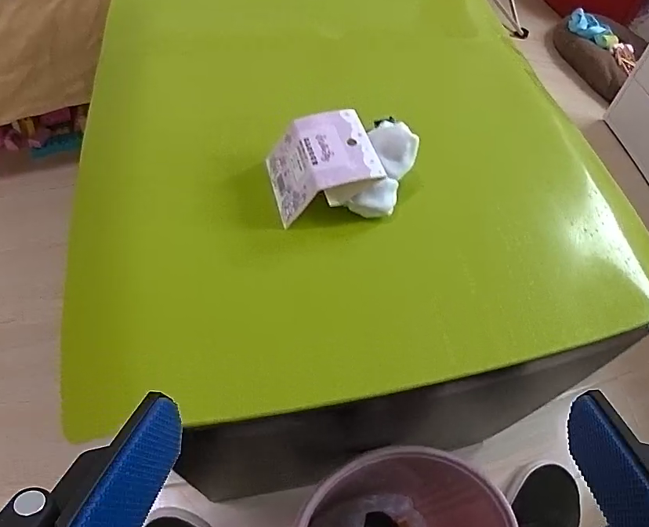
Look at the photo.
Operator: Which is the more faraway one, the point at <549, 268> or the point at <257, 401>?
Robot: In terms of distance to the camera, between the point at <549, 268> and the point at <257, 401> the larger belongs to the point at <549, 268>.
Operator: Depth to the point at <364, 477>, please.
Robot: Measured from the camera, the point at <364, 477> is 0.458 meters away.
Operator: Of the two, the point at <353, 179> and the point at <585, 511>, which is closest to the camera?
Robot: Comparing the point at <353, 179> with the point at <585, 511>, the nearer to the camera is the point at <353, 179>.
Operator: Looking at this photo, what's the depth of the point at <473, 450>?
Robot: The picture puts the point at <473, 450> at a depth of 0.620 meters.
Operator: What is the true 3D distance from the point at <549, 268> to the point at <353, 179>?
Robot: Straight-line distance, the point at <549, 268> to the point at <353, 179>: 0.158 meters.
